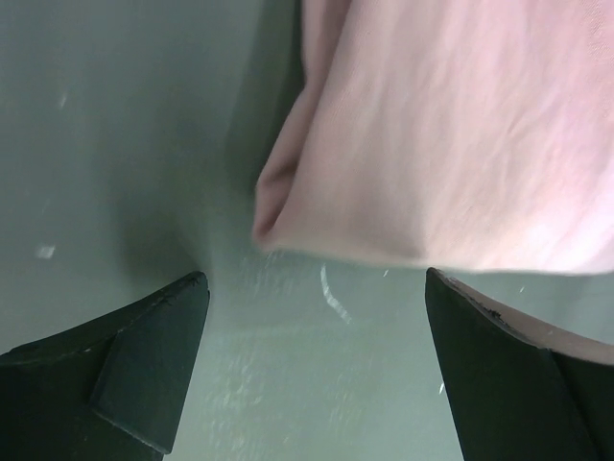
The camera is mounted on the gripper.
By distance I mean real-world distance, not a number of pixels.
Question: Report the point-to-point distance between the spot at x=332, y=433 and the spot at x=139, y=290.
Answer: 15.4 cm

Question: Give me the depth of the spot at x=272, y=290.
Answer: 17.0 cm

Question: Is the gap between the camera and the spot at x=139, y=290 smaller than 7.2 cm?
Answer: No

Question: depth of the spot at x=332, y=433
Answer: 22.8 cm

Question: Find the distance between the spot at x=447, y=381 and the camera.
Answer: 12.2 cm

